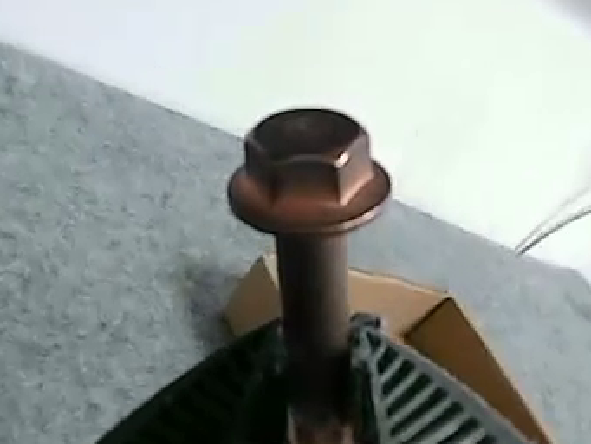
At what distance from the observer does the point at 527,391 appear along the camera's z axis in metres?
0.498

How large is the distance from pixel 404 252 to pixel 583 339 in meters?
0.187

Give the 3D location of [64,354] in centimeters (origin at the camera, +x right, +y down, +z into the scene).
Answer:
(-8.7, 5.0, 29.8)

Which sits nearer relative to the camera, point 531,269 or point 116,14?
point 116,14

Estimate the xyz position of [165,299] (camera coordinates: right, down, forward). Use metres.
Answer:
(-0.059, 0.035, 0.356)

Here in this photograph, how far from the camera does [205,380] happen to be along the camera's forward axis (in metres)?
0.115

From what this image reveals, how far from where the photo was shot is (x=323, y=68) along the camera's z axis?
0.532 metres

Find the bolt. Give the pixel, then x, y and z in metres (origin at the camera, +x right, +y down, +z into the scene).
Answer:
(311, 245), at (0.002, 0.003, 0.109)

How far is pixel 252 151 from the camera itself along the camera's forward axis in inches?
4.10

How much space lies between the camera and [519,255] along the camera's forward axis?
0.678 m

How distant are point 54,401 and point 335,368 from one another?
0.187m

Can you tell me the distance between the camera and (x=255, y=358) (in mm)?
120

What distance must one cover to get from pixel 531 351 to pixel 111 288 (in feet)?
1.074

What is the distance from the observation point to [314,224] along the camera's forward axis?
10.3cm

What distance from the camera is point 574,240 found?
2.438 ft

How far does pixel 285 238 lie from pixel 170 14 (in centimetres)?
39.0

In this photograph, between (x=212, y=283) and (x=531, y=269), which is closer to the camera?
(x=212, y=283)

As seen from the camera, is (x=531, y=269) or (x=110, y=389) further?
(x=531, y=269)
